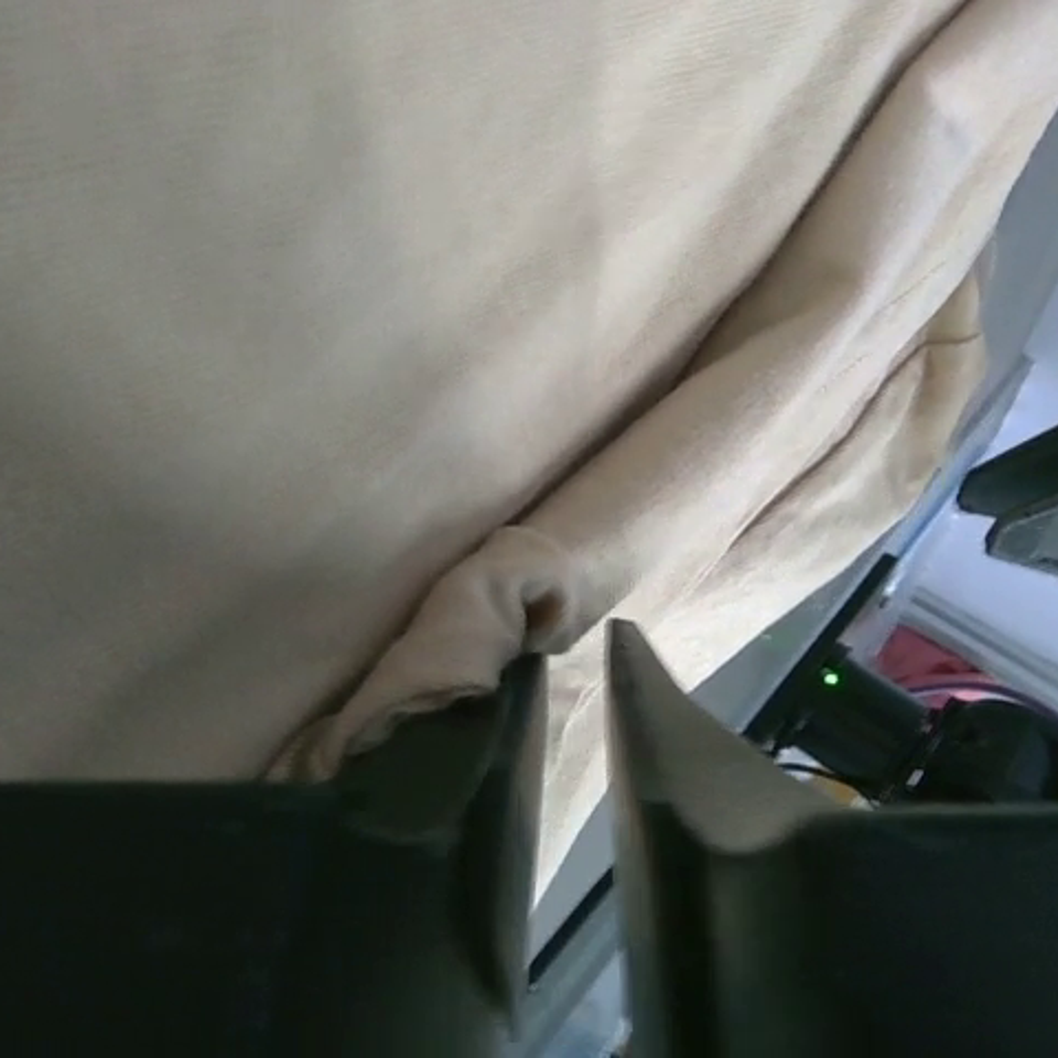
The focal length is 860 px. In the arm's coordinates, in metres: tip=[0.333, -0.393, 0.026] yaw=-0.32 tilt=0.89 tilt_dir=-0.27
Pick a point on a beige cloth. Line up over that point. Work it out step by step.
Beige cloth: at (256, 303)
Going straight down, the gripper lands at: (570, 641)
Offset right in the picture ≈ -0.037 m
Offset up in the picture ≈ 0.088 m
Picture right, in the arm's axes = (cos(yaw), sin(yaw)) = (cos(-0.32), sin(-0.32)) = (0.949, -0.315)
Picture up, in the arm's axes = (-sin(yaw), cos(yaw)) = (0.315, 0.949)
Move = offset right × picture right + offset up × picture up = -0.037 × (0.949, -0.315) + 0.088 × (0.315, 0.949) = (-0.007, 0.095) m
New position = tip + move = (0.333, -0.393) + (-0.007, 0.095) = (0.326, -0.298) m
Distance to move = √((-0.007)² + 0.095²) = 0.095 m
Lined up before moving (within 0.02 m)? 0.095 ≥ 0.02, so no
